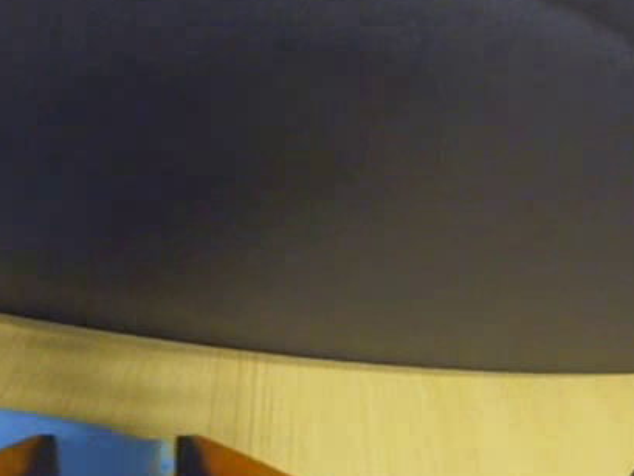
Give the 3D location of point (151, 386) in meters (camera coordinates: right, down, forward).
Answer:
(-0.085, 0.091, 0.228)

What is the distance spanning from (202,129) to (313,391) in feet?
0.590

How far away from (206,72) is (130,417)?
0.186 meters

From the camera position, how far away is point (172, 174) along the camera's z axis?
0.563 feet

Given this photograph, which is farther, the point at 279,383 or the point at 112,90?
the point at 279,383

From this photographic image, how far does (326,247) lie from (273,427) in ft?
0.361

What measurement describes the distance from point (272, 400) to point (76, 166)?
17.3 cm

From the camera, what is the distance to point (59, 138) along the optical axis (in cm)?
15.1

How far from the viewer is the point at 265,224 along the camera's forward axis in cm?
19.9

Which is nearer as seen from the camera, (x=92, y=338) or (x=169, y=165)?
(x=169, y=165)

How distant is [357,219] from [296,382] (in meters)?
0.122

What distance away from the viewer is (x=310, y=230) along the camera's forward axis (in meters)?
0.204

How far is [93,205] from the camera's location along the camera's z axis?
179 mm

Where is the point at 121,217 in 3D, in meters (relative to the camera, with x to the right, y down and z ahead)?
(-0.082, -0.010, 0.186)

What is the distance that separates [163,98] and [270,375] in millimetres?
186

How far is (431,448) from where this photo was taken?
246 mm

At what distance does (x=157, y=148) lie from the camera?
0.529 feet

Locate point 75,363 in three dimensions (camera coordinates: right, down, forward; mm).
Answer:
(-128, 79, 223)

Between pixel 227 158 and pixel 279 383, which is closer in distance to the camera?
pixel 227 158

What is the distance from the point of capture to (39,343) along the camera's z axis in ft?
0.738

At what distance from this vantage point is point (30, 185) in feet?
0.545
